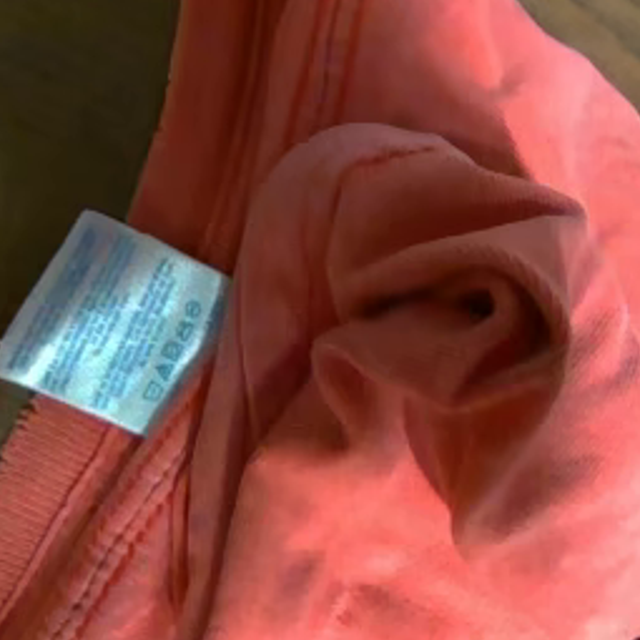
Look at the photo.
If the fabric at (563, 430) swapped spots with whatever lies at the centre of the frame, would the fabric at (563, 430) head right or left?
=> left
If this picture were projected onto a translucent screen, which side would the white label at (116, 322) be on for someone watching from behind it: left or right?
=> right
Is a right pan the correct fix for the white label at (116, 322) being off-centre?
=> no
